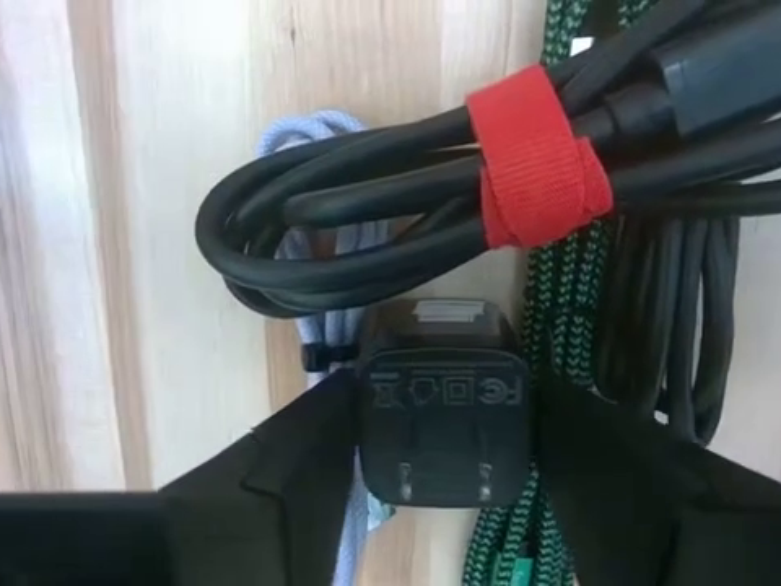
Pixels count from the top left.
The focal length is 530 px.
The side of the image the black coil at pixel (409, 179) must move toward to reach the red strap at pixel (539, 139) is the right.
To get the black coil at pixel (409, 179) to the position of the black plug block at pixel (445, 391), move it in camera terms 0.6 cm to the right, 3.4 cm down and 0.9 cm forward.
The answer for where the red strap at pixel (539, 139) is vertically in the image relative to the black plug block at pixel (445, 391) is up.
